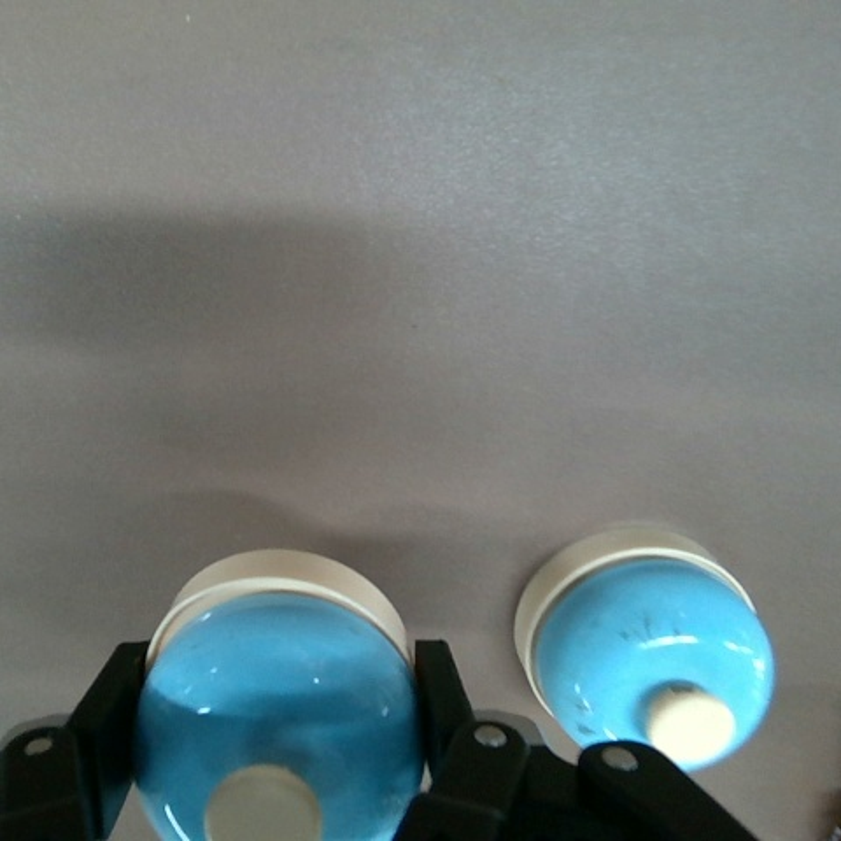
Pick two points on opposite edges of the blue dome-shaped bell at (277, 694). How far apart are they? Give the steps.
Actual span ≈ 5.3 cm
Edges: (141, 694), (416, 694)
Span in the image = 416 - 141 = 275 px
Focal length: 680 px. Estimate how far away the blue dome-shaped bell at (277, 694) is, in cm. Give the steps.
Distance = focal length * actual span / span in the image = 680 * 5.3 / 275 = 13.1 cm
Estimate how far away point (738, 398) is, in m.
0.175
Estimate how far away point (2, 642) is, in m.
0.207
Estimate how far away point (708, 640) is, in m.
0.160
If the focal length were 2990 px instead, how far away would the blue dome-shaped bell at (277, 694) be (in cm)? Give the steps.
Distance = focal length * actual span / span in the image = 2990 * 5.3 / 275 = 57.6 cm
